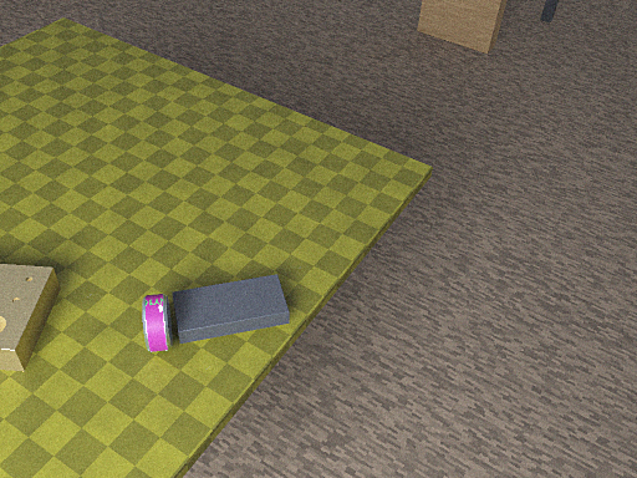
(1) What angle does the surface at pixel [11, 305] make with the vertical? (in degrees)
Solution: 86 deg
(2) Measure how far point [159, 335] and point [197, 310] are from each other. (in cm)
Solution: 8.9 cm
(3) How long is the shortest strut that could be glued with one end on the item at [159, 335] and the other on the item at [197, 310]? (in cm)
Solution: 0.7 cm
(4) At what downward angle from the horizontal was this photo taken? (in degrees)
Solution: 44 deg
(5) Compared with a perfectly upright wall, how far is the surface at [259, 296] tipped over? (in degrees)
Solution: 90 deg
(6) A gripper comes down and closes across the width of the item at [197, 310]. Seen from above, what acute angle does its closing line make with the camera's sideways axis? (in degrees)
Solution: 71 deg
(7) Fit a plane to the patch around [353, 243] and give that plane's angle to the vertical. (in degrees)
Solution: 90 deg
